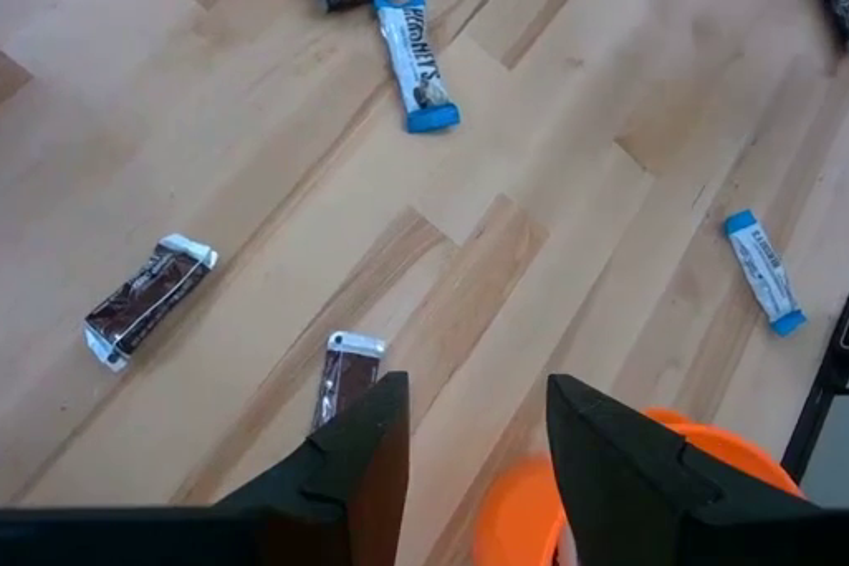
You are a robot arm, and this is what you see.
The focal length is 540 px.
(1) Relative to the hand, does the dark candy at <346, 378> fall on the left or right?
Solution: Hmm, left.
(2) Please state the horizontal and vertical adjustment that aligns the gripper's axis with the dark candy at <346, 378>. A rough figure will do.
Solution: The gripper should go 2 in to the left and 3 in down.
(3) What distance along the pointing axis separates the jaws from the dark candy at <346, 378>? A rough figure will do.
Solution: It's 6 in.
